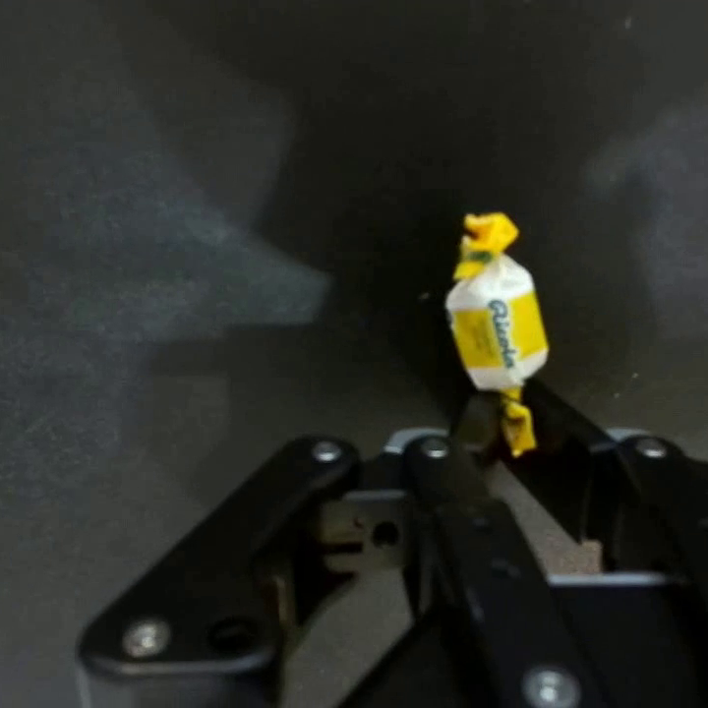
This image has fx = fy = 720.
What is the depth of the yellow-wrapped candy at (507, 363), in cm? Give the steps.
Actual size ≈ 4.9 cm
Edges: (469, 216), (529, 449)
Apparent size = √((529 - 469)² + (449 - 216)²) = 241 px
Depth = focal length · actual size / apparent size = 720 · 4.9 / 241 = 14.6 cm
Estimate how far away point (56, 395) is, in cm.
16.8
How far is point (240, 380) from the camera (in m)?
0.168
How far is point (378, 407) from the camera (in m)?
0.171
